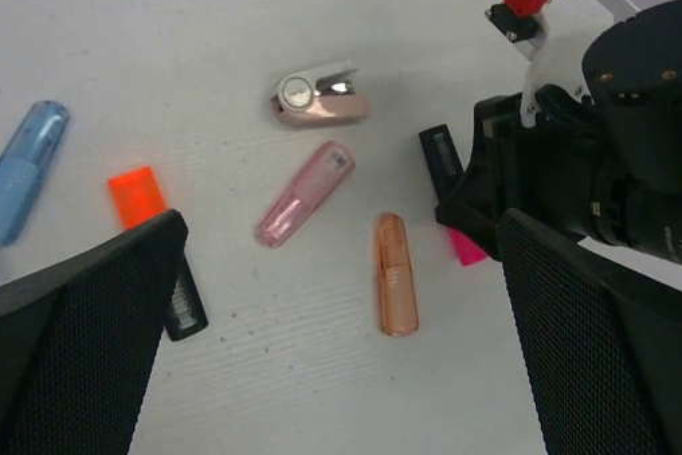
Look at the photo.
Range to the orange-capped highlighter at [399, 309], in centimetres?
36.6

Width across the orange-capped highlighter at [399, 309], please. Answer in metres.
0.025

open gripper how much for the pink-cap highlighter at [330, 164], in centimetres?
2.4

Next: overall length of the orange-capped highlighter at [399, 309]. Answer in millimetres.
86

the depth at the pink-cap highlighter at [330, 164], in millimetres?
360

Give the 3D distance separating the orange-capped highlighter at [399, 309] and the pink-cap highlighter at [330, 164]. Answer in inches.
4.4

